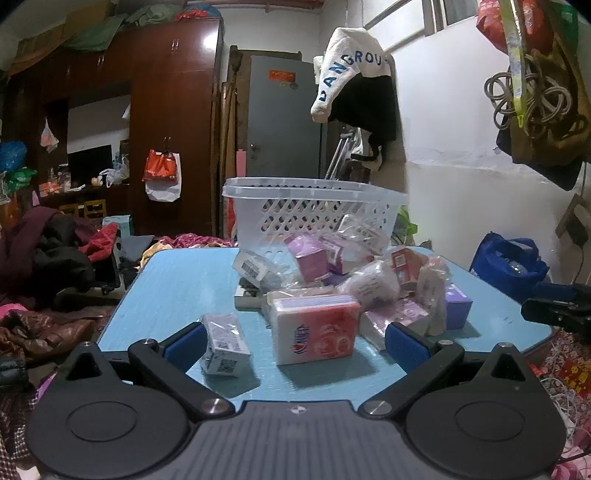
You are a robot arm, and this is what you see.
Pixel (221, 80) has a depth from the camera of 239.7 centimeters.
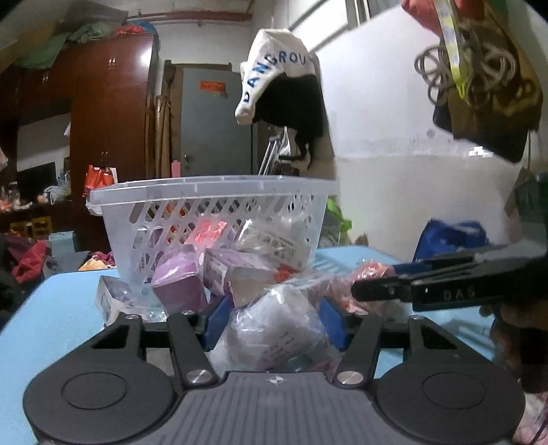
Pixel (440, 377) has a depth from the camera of 5.0 centimeters.
